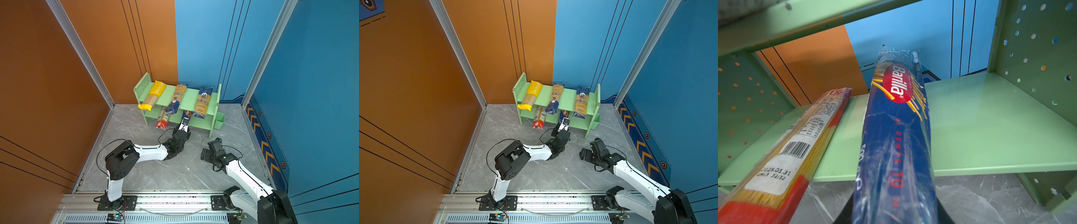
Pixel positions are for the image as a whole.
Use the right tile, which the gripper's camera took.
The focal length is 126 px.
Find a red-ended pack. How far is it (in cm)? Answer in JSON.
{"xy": [795, 145], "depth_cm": 16.3}
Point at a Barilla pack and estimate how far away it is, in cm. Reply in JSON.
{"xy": [897, 126], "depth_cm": 8.8}
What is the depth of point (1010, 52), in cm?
20.8
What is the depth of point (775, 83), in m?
0.316
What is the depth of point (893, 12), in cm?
35.9
